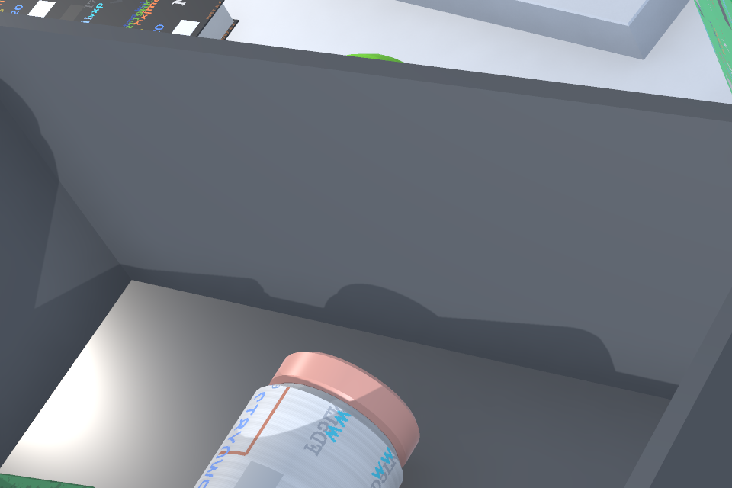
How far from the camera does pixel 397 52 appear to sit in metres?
1.03

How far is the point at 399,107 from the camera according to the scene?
29.75 inches

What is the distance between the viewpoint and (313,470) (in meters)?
0.79

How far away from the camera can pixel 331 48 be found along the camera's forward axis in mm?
1049

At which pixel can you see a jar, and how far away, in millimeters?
(317, 431), 799 millimeters

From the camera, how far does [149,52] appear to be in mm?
815

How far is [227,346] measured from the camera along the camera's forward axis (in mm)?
938

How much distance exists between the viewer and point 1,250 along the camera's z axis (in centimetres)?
92.5

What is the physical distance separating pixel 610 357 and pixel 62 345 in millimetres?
265

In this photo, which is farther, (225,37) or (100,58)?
(225,37)

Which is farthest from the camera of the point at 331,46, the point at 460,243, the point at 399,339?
the point at 331,46

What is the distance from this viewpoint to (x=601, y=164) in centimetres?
71.9

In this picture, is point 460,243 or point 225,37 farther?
point 225,37

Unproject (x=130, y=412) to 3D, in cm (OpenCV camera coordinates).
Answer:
(-10.0, 7.2, 93.4)

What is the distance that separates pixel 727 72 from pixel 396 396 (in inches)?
7.39

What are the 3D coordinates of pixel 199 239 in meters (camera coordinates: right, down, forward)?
(-0.070, -0.002, 0.921)

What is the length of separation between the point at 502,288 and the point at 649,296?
6.9cm

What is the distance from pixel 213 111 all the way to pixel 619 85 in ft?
0.69
